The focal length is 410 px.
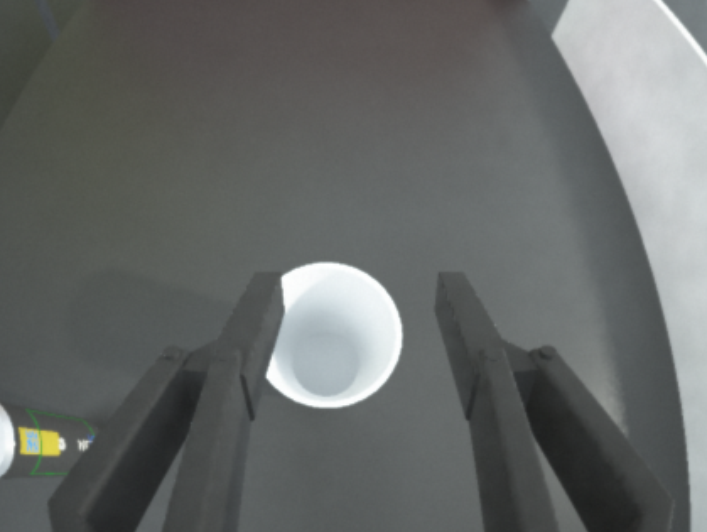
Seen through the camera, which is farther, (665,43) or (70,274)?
(665,43)

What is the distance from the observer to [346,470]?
31.0 cm

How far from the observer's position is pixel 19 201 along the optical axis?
384 mm

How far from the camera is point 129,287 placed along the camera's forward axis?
357mm

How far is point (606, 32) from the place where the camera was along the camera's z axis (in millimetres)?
574

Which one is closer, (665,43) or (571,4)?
(665,43)

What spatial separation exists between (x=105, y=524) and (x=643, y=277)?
0.525 meters

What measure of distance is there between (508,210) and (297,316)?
26.3cm

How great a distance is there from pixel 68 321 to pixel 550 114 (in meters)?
0.640

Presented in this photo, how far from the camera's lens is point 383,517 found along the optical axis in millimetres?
295

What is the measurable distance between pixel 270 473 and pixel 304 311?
140 mm

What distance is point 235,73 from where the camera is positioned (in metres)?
0.482

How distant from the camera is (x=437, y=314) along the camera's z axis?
14.2 centimetres

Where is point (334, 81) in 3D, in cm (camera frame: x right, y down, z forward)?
(-2.5, -23.3, 48.5)

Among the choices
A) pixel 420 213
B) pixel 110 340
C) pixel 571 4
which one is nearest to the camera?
pixel 110 340

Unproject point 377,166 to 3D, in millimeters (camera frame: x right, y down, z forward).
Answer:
(25, -108, 434)

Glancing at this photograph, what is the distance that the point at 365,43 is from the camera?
0.524 m

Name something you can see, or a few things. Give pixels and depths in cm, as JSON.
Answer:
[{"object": "cup", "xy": [334, 336], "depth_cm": 35.2}, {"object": "can", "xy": [22, 439], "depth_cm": 18.6}]
